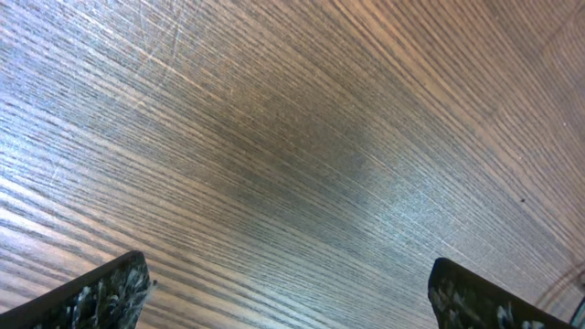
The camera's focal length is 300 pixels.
distance from camera to point [62, 258]? Answer in a sentence.
From the lens, point [62, 258] is about 118 mm away.
Give the 3D distance separating point [172, 153] and point [152, 137]. Answer in a sentence.
The segment joining point [172, 153] and point [152, 137] has a length of 10 mm.
From where this photo was taken, how far away is point [118, 245]? Answer in a sentence.
By my estimate, point [118, 245] is 123 mm from the camera.
what is distance of point [152, 137] to the camera
Answer in a sentence.
Point [152, 137] lies at roughly 113 mm from the camera.
Quick one: depth of point [146, 125]? Answer in a sentence.
Point [146, 125] is at a depth of 111 mm.
Estimate the distance that separates point [518, 91] and point [118, 245]. Answer in a sentence.
The vector from point [518, 91] to point [118, 245] has a length of 207 mm.
